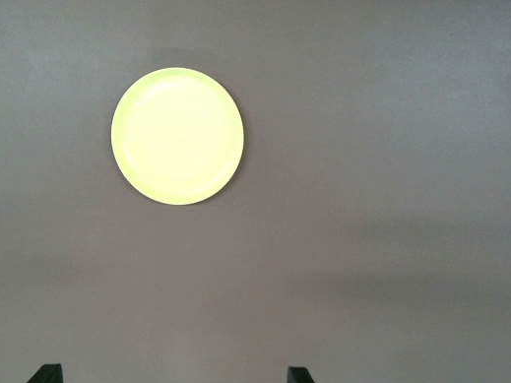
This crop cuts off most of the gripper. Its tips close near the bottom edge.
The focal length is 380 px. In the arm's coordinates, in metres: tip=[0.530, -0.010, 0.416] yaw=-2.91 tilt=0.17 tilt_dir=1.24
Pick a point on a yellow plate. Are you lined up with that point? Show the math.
Yellow plate: pixel (176, 122)
Spot straight below the gripper: (220, 205)
Offset right in the picture: about -0.061 m
Offset up in the picture: about 0.118 m
Picture right, in the arm's axes = (cos(yaw), sin(yaw)) = (cos(-2.91), sin(-2.91)) = (-0.973, -0.230)
Picture up, in the arm's axes = (-sin(yaw), cos(yaw)) = (0.230, -0.973)
Move = offset right * picture right + offset up * picture up = -0.061 * (-0.973, -0.230) + 0.118 * (0.230, -0.973) = (0.086, -0.101) m
Target = tip + move = (0.530, -0.010) + (0.086, -0.101) = (0.616, -0.111) m
Distance to move = sqrt(0.086^2 + (-0.101)^2) = 0.133 m
Lined up (within 0.02 m)? 0.133 >= 0.02, so no
